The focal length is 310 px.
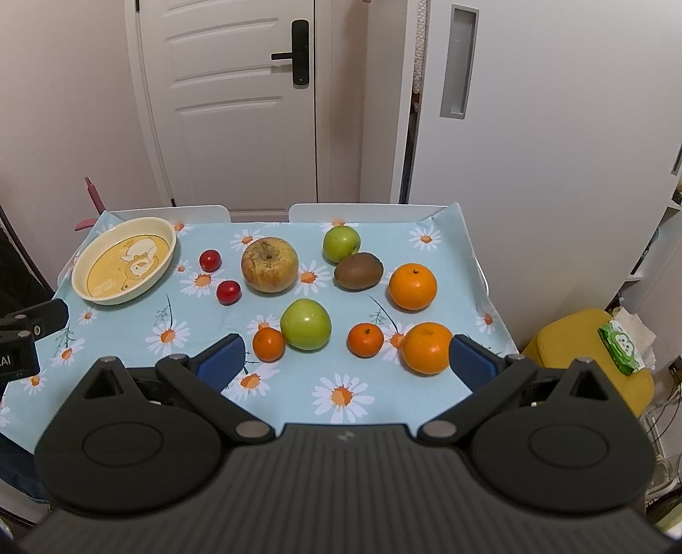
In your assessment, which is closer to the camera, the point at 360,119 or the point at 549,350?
the point at 549,350

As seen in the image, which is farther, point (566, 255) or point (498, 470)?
point (566, 255)

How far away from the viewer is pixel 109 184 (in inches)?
40.17

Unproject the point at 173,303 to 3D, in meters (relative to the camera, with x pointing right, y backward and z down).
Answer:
(-0.240, -0.399, 0.059)

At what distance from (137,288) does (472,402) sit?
443 mm

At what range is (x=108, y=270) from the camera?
431 mm

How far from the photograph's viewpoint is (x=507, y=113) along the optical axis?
476mm

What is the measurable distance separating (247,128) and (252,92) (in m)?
0.165

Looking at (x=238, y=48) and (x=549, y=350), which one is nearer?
(x=549, y=350)

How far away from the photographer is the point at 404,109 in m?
0.480

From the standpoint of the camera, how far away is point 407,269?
0.394 meters

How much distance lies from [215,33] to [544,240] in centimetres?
137.4

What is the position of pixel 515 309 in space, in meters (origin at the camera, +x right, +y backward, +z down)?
(0.522, -0.861, 0.145)

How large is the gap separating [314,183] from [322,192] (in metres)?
0.059

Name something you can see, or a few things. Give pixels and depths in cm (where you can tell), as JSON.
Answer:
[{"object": "yellow stool", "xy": [588, 358]}, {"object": "large russet apple", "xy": [270, 264], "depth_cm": 38.4}, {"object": "kiwi", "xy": [358, 271], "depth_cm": 41.4}, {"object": "cream plate", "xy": [165, 259], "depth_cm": 41.4}, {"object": "white door", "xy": [239, 107], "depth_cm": 119.5}, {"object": "light blue daisy cloth", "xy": [341, 396], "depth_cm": 31.3}]

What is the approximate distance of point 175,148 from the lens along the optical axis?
1.293 meters

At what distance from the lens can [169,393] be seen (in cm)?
7.5

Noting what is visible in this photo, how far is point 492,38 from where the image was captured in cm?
38.5
